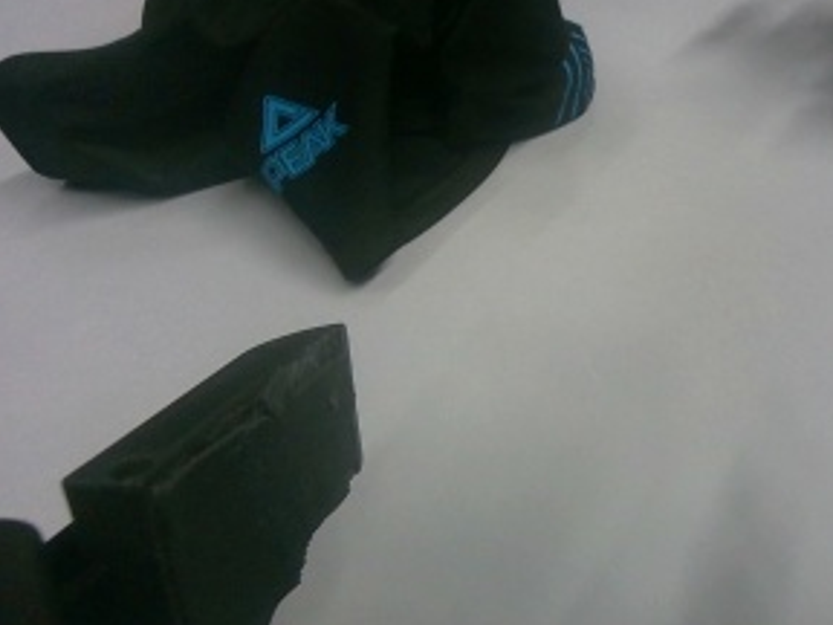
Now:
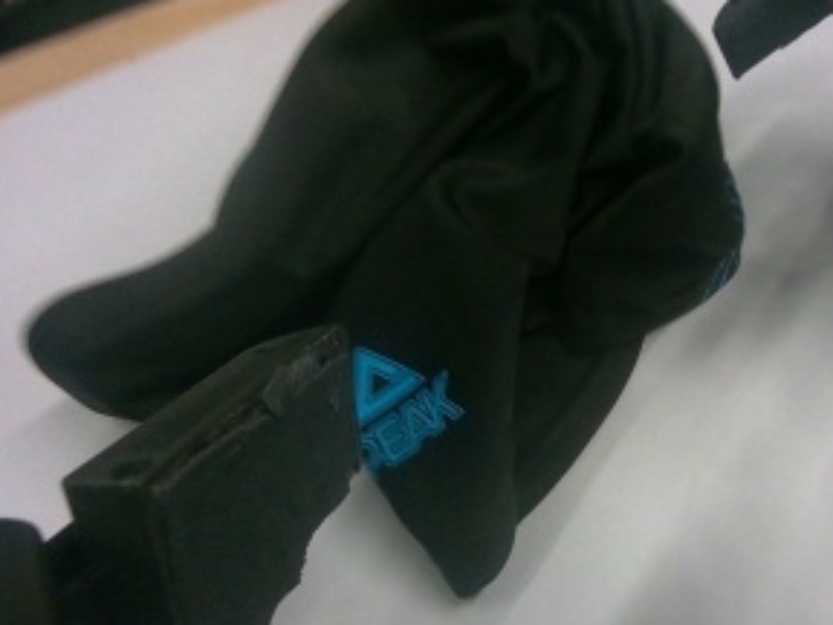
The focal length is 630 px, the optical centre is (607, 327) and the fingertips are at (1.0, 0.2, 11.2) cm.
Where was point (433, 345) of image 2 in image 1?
[324, 84]
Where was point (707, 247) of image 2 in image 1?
[545, 47]
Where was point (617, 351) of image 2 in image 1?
[484, 148]
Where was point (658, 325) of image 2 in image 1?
[520, 138]
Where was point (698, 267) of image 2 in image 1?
[540, 68]
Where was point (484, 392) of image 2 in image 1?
[362, 110]
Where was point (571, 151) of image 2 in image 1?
out of view
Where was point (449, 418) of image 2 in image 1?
[338, 136]
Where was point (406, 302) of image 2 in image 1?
[304, 56]
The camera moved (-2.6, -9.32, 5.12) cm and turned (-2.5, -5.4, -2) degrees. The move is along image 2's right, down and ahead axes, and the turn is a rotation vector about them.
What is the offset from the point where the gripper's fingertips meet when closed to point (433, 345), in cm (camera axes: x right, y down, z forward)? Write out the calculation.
In image 1: (324, 84)
Lens distortion: small
With the camera's turn undone = (324, 84) rotated by (2.5, 5.4, 2) degrees = (397, 53)
Shift in y = 53 - 345 = -292 px
Pixels from centre = 53 - 327 = -274 px
Depth = (focal length × move down - pixels from centre × move ahead) / shift = (630 × (-9.32) - (-274) × 5.12) / (-292) = (-5871.6 - (-1402.88)) / (-292) = -4468.72 / (-292) = 15.3 cm
Right of the camera = (x - centre x) × depth / focal length = (433 - 607) × 15.3 / 630 = -4.2 cm
Down from the camera = (y - centre y) × depth / focal length = (345 - 327) × 15.3 / 630 = 0.4 cm
Offset = (right, down, depth) - fingertips = (-4.2, 0.4, 15.3) - (1.0, 0.2, 11.2) = (-5.2, 0.2, 4.1) cm
Between the fingers? no
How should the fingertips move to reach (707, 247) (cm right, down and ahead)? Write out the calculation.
In image 1: (545, 47)
Lens distortion: small
With the camera's turn undone = (545, 47) rotated by (2.5, 5.4, 2) degrees = (614, 14)
Shift in y = 14 - 247 = -233 px
Pixels from centre = 14 - 327 = -313 px
Depth = (focal length × move down - pixels from centre × move ahead) / shift = (630 × (-9.32) - (-313) × 5.12) / (-233) = (-5871.6 - (-1602.56)) / (-233) = -4269.04 / (-233) = 18.3 cm
Right of the camera = (x - centre x) × depth / focal length = (707 - 607) × 18.3 / 630 = 2.9 cm
Down from the camera = (y - centre y) × depth / focal length = (247 - 327) × 18.3 / 630 = -2.3 cm
Offset = (right, down, depth) - fingertips = (2.9, -2.3, 18.3) - (1.0, 0.2, 11.2) = (1.9, -2.5, 7.1) cm
Between the fingers? no
